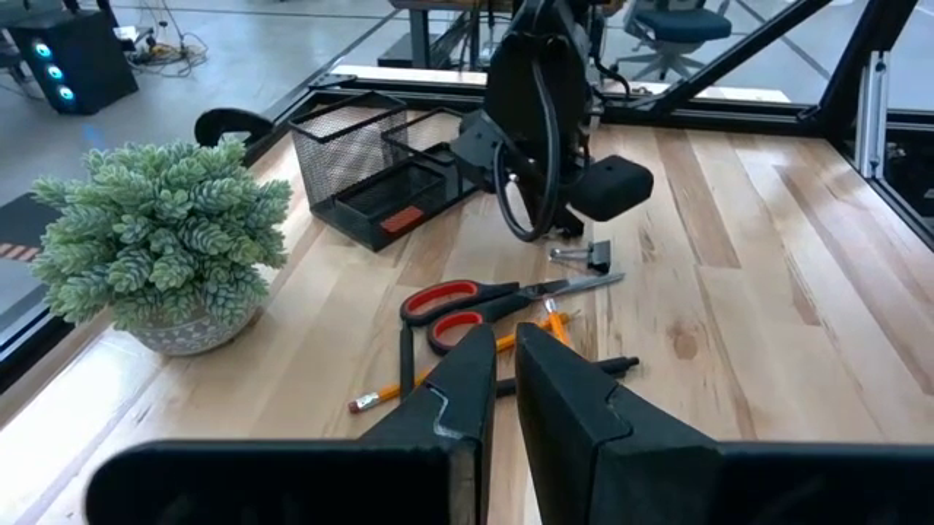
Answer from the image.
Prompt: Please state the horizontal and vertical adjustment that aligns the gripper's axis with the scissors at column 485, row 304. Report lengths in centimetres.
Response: 0.1 cm right; 10.2 cm down

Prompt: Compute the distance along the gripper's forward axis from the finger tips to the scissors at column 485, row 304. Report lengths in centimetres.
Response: 25.1 cm

